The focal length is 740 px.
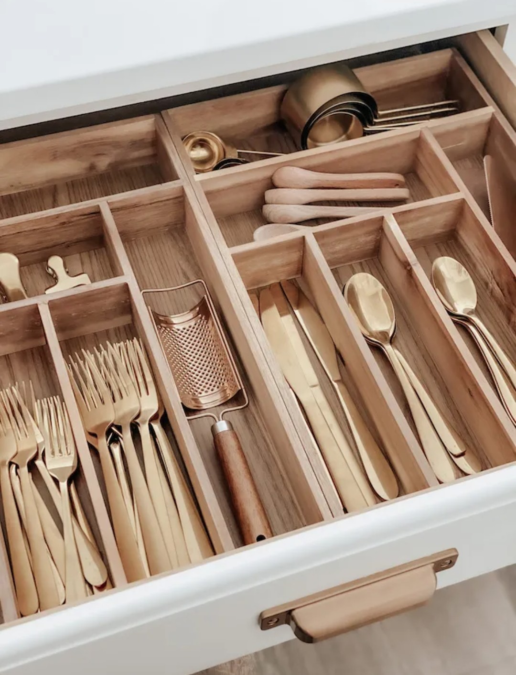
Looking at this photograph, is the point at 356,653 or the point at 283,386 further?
the point at 356,653

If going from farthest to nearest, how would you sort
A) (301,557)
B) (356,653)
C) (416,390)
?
1. (356,653)
2. (416,390)
3. (301,557)

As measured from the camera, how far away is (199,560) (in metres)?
0.70

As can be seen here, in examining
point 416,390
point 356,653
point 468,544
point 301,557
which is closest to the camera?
point 301,557

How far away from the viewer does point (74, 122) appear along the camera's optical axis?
0.97 m

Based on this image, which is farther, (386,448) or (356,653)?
(356,653)

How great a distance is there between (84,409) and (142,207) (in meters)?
0.27

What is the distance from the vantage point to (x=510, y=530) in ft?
2.27

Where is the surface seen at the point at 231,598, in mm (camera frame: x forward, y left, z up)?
(564, 21, -198)

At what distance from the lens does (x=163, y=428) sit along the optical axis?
800 mm

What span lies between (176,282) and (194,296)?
3 cm

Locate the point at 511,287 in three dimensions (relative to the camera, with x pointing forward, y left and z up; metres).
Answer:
(0.84, -0.29, 0.06)

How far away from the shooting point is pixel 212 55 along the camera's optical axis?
2.40 ft

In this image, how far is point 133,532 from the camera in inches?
27.9

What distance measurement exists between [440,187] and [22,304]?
529 mm

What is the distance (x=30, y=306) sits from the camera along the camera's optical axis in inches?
31.6

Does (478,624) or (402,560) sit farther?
(478,624)

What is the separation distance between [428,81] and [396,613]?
2.35ft

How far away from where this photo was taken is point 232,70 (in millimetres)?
751

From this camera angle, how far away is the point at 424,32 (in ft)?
2.60

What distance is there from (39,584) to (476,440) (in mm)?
462

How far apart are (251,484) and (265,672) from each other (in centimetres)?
51

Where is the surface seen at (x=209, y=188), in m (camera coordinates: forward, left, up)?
(0.91, 0.06, 0.18)
